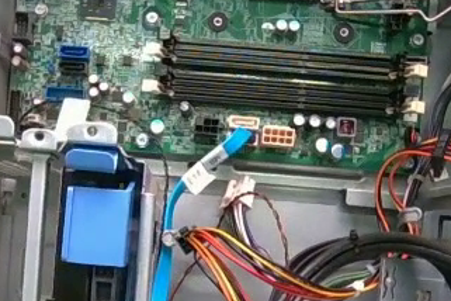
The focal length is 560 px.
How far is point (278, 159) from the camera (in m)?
0.33
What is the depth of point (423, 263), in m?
0.29
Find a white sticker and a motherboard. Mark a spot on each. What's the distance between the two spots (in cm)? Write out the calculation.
White sticker: pixel (195, 180), depth ≈ 27.9 cm
Motherboard: pixel (174, 7), depth ≈ 32.9 cm
Difference in the image plane ≈ 10.8 cm
Depth difference = 32.9 - 27.9 = 5.0 cm
Straight-line distance = sqrt(difference in the image plane^2 + depth difference^2) = sqrt(10.8^2 + 5.0^2) = 11.9 cm
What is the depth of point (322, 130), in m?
0.33
